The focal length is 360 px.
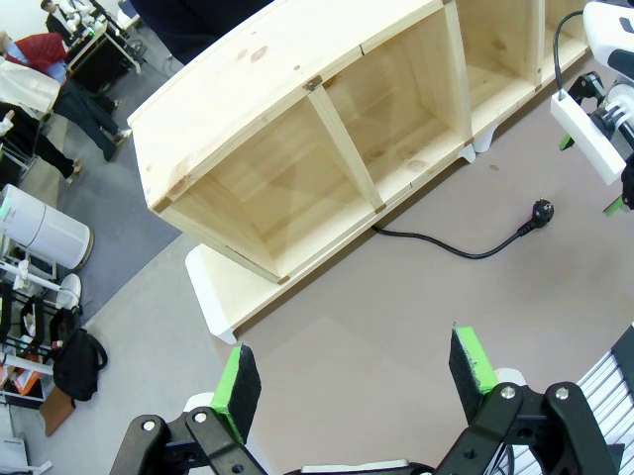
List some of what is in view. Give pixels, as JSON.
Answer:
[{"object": "cable", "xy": [446, 248]}]

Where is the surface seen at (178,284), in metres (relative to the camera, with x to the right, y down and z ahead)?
(-0.787, 0.238, 1.939)

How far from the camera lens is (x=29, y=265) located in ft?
6.980

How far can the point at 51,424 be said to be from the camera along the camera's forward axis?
1992 millimetres

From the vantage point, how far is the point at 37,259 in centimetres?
253.5

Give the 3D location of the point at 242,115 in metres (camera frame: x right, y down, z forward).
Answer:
(-0.073, -0.125, 0.331)

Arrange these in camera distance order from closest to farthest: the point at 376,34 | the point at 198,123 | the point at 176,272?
the point at 376,34 < the point at 198,123 < the point at 176,272

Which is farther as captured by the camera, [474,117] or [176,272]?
[176,272]

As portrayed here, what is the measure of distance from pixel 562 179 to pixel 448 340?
33.5cm

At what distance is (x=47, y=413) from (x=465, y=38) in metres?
3.353

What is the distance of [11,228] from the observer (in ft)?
6.016

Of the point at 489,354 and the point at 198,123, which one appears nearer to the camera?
the point at 198,123

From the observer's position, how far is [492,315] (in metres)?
0.479

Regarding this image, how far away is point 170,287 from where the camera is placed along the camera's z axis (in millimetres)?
1954

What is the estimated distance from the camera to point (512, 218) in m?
0.518

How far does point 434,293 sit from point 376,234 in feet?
0.470

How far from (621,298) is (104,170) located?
3571 millimetres

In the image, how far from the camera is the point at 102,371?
195.1 centimetres
